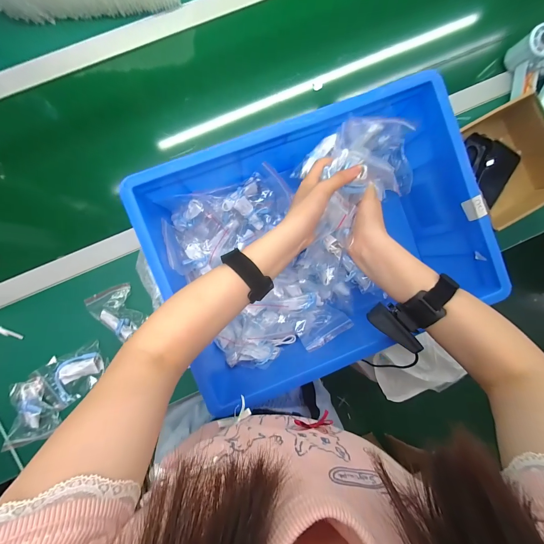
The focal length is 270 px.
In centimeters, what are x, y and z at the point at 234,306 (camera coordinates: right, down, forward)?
(-4.2, 3.7, 29.1)

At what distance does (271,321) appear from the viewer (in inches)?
19.62

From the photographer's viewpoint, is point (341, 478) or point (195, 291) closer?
point (341, 478)

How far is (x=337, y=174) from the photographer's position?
12.46 inches

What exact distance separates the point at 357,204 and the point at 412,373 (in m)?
0.794

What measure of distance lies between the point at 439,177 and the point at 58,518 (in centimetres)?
53.5

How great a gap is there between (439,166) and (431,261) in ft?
0.616

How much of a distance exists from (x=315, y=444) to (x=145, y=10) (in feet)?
2.376

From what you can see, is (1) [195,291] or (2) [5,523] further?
(1) [195,291]

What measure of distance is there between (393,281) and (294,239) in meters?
0.125

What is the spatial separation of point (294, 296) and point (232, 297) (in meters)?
0.225

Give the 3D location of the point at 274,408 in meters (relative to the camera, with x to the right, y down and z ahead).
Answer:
(0.003, 0.207, 0.401)

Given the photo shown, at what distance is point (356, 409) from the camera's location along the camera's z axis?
1.343m

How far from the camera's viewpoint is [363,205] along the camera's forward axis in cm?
32.8

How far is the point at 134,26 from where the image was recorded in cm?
49.9

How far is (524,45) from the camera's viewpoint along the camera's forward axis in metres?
0.502

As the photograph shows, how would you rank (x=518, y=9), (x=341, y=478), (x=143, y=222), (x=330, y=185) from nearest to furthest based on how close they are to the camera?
(x=341, y=478) → (x=330, y=185) → (x=143, y=222) → (x=518, y=9)

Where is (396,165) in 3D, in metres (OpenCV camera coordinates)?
(0.219, -0.188, 0.468)

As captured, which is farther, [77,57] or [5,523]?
[77,57]

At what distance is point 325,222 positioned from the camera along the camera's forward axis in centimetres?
35.5

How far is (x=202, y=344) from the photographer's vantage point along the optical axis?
0.282m

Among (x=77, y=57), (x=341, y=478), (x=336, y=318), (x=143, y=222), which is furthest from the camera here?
(x=77, y=57)

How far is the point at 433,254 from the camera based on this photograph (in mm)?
507
